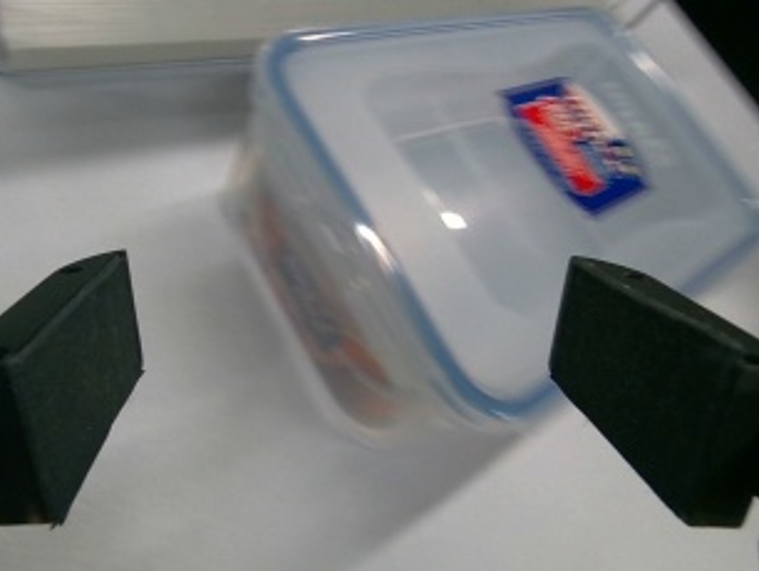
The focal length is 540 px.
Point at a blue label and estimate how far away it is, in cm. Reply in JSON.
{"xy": [574, 140], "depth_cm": 17.8}
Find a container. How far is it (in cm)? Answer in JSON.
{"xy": [472, 150], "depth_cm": 15.6}
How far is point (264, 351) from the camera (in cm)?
18.3
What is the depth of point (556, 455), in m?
0.212
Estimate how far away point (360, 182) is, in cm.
13.6
